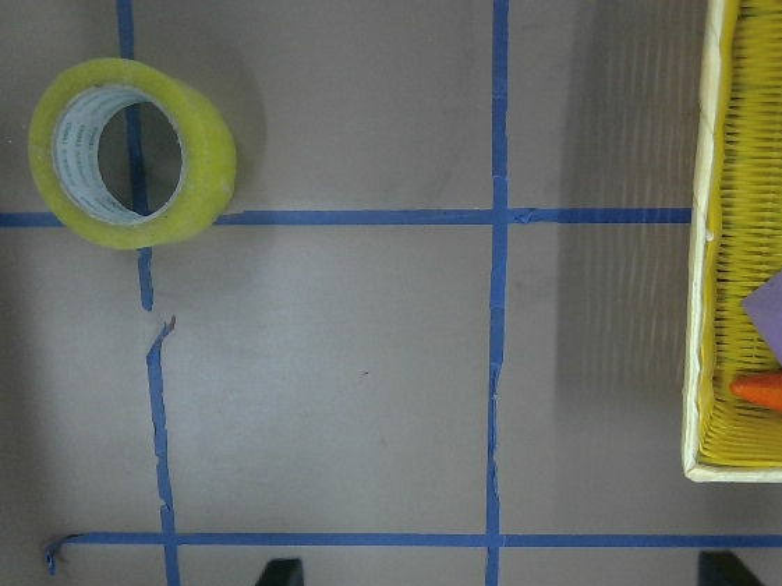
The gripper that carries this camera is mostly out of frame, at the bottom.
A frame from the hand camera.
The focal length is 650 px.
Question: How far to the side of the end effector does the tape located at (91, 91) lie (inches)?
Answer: left: 8.9

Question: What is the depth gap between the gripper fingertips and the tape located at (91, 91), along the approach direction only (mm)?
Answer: 241

